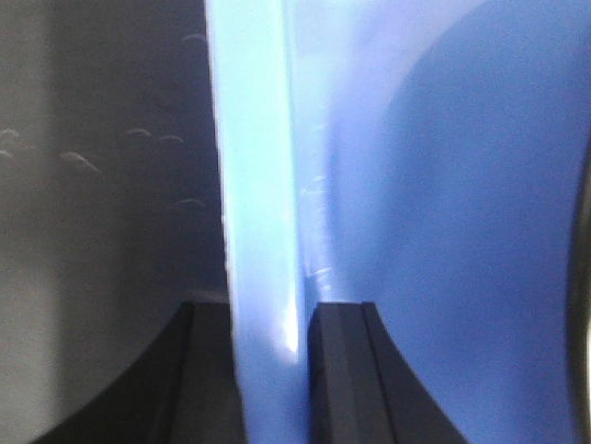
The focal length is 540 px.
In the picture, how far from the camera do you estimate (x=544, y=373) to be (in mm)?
165

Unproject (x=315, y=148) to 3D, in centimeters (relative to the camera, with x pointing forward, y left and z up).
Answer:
(16.2, -0.6, 2.2)

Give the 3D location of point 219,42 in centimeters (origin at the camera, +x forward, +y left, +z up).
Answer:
(8.9, 1.3, 3.0)

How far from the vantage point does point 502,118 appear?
166mm

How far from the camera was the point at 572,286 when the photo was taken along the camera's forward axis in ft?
0.481

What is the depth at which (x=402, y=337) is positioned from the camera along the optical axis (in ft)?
0.549

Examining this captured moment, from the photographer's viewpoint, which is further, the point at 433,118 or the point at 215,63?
the point at 433,118

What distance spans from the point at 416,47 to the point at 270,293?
0.344 ft

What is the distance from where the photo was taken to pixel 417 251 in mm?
168

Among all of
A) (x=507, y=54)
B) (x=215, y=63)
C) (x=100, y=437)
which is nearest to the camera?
(x=100, y=437)

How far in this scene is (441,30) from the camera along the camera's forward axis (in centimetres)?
16.4

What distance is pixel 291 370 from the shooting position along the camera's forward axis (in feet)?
0.304

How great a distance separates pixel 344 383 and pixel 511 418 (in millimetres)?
100

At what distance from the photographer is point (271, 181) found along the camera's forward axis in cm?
9.2

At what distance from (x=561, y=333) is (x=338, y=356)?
0.106 meters

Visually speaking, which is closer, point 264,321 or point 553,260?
point 264,321

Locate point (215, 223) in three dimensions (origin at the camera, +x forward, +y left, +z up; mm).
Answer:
(172, 26, 0)

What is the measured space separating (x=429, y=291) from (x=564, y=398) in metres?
0.048

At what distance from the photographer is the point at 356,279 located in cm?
16.6

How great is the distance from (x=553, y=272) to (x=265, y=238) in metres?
0.113

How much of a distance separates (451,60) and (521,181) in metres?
0.042

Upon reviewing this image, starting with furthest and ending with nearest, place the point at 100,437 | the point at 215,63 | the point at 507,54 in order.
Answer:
the point at 507,54 > the point at 215,63 > the point at 100,437
